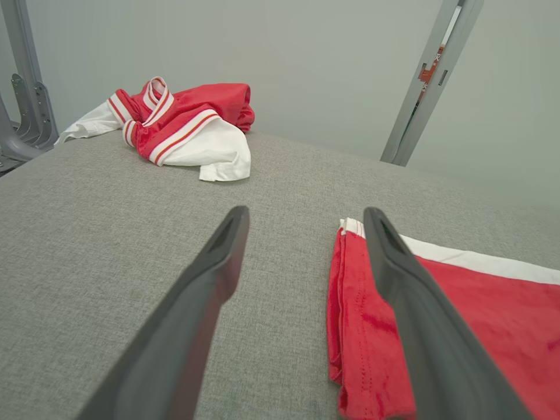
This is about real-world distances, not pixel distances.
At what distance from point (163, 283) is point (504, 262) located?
0.298 m

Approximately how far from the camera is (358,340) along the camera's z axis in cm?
18.3

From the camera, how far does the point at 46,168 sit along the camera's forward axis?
1.017 feet

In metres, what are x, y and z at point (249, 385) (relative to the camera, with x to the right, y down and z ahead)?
(-0.018, 0.104, 0.172)

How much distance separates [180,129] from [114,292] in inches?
8.10

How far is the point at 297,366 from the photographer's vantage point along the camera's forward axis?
18.3 centimetres

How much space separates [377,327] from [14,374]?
8.53 inches

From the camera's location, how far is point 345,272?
0.220m

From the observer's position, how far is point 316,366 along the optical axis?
184mm

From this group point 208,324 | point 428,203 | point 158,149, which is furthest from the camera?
point 428,203

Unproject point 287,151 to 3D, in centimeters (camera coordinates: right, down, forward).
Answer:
(1.1, -8.7, 41.8)

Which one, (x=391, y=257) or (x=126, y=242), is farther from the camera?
(x=126, y=242)

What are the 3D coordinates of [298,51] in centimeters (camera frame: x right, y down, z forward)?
(4.3, -36.9, 64.5)

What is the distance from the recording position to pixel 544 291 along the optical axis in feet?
0.750

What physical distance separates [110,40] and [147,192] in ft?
2.107

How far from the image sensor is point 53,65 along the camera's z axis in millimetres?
763

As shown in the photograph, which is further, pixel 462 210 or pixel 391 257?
pixel 462 210

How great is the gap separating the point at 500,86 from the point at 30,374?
87.4 centimetres

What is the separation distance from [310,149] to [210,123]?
16.8cm

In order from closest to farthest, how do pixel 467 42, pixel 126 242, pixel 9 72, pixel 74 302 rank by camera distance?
pixel 74 302 → pixel 126 242 → pixel 467 42 → pixel 9 72

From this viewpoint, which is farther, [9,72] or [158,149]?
[9,72]

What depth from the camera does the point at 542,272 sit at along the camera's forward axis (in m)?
0.242

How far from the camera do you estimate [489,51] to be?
1.890ft
